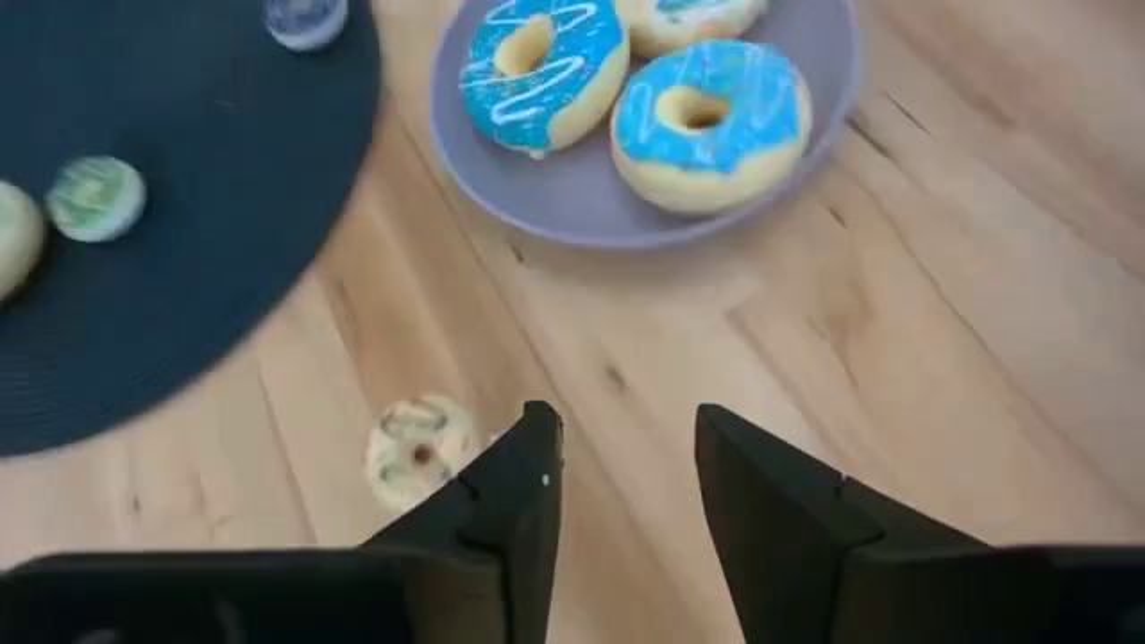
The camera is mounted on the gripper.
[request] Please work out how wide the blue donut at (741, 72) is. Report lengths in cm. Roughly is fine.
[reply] around 7 centimeters
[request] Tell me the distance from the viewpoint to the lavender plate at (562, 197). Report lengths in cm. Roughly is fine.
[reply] around 27 centimeters
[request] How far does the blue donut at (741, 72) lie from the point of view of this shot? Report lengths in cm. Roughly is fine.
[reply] around 23 centimeters
